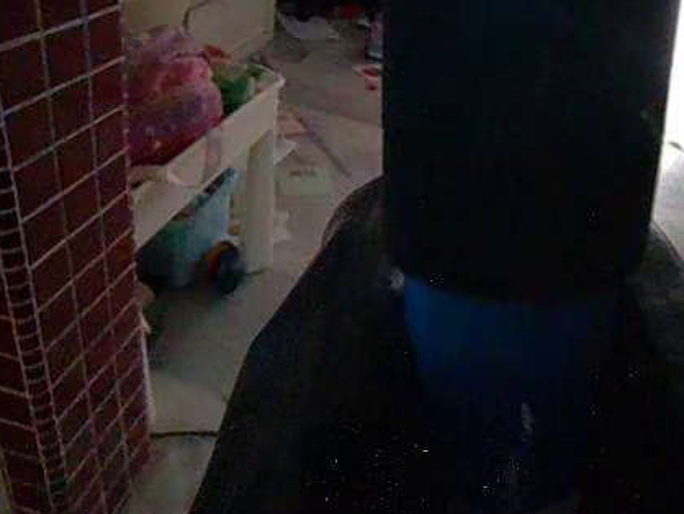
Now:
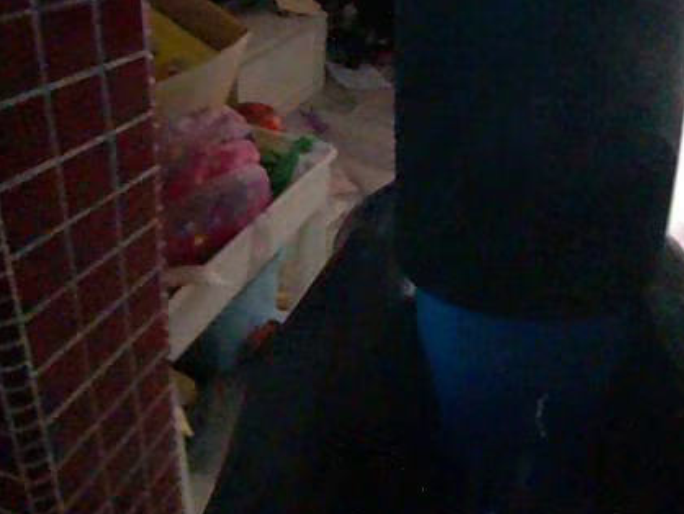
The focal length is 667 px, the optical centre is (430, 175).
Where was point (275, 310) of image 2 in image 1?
[227, 235]
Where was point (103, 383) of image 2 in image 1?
[75, 244]
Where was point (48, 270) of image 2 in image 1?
[30, 129]
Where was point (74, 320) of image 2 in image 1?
[51, 179]
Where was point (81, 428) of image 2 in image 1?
[56, 278]
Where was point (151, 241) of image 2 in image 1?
[116, 123]
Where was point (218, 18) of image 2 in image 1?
out of view
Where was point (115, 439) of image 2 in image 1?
[85, 299]
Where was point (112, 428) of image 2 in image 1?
[82, 287]
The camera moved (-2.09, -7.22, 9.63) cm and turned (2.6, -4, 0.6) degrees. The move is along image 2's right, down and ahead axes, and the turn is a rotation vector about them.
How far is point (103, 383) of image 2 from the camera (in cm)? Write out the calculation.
In image 1: (75, 244)
Lens distortion: small
With the camera's turn undone = (75, 244) rotated by (-2.6, 4, -0.6) degrees = (132, 275)
Shift in y = 275 - 383 = -108 px
Pixels from centre = 275 - 175 = 100 px
Depth = (focal length * move down - pixels from centre * move ahead) / shift = (667 * (-7.22) - 100 * 9.63) / (-108) = (-4815.74 - 963) / (-108) = -5778.74 / (-108) = 53.5 cm
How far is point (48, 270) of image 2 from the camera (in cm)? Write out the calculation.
In image 1: (30, 129)
Lens distortion: small
With the camera's turn undone = (30, 129) rotated by (-2.6, 4, -0.6) degrees = (91, 164)
Shift in y = 164 - 270 = -106 px
Pixels from centre = 164 - 175 = -11 px
Depth = (focal length * move down - pixels from centre * move ahead) / shift = (667 * (-7.22) - (-11) * 9.63) / (-106) = (-4815.74 - (-105.93)) / (-106) = -4709.81 / (-106) = 44.4 cm
